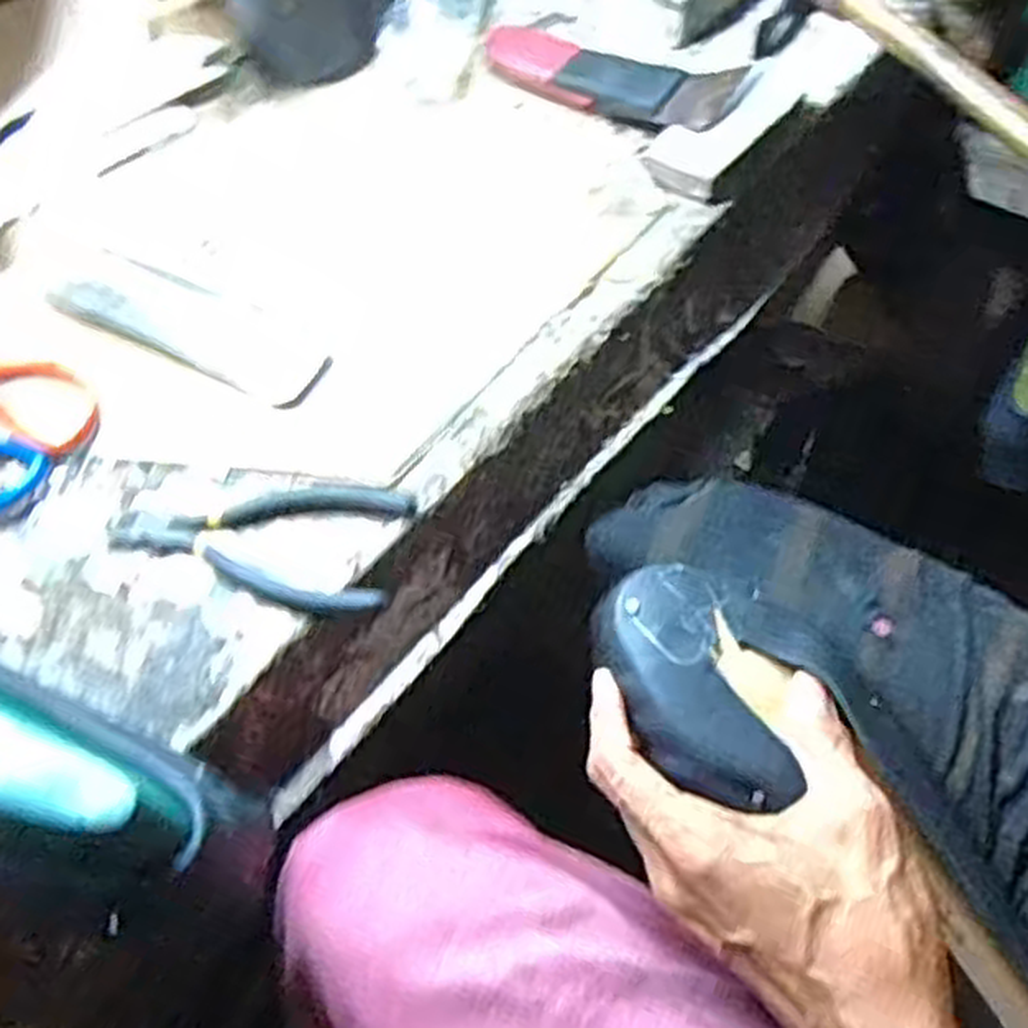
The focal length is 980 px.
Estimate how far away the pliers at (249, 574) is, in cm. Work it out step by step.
Edge pixels: (117, 520), (414, 518)
Real size parallel to the image plane ≈ 14.5 cm
Size in pixels = sqrt((414 - 117)^2 + (520 - 518)^2) = 297 px
Depth = focal length * real size / size in pixels = 980 * 14.5 / 297 = 47.8 cm
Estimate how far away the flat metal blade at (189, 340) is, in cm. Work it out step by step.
Edge pixels: (61, 271), (314, 387)
Real size parallel to the image plane ≈ 15.5 cm
Size in pixels = sqrt((314 - 61)^2 + (387 - 271)^2) = 278 px
Depth = focal length * real size / size in pixels = 980 * 15.5 / 278 = 54.6 cm
